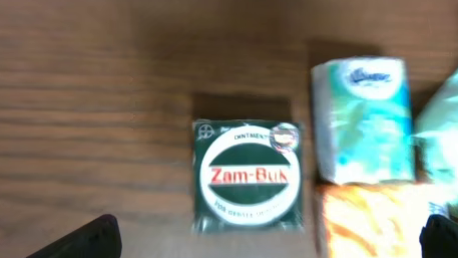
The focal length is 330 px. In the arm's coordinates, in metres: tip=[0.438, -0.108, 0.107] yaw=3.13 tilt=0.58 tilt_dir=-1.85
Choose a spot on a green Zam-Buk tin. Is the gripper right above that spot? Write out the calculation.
Green Zam-Buk tin: at (248, 160)
Spot straight below the gripper: (240, 195)
Gap right in the image ≈ 0.004 m
Gap up in the image ≈ 0.020 m
Image right, in the arm's axes = (cos(yaw), sin(yaw)) = (cos(3.13), sin(3.13)) = (-1.000, 0.012)
Image up, in the arm's axes = (-sin(yaw), cos(yaw)) = (-0.012, -1.000)
Move = gap right * image right + gap up * image up = 0.004 * (-1.000, 0.012) + 0.020 * (-0.012, -1.000) = (-0.004, -0.020) m
Target = tip + move = (0.438, -0.108) + (-0.004, -0.020) = (0.434, -0.128) m
Length of the move = sqrt((-0.004)^2 + (-0.020)^2) = 0.02040 m
Lined up (within 0.02 m)? 0.02040 >= 0.02, so no
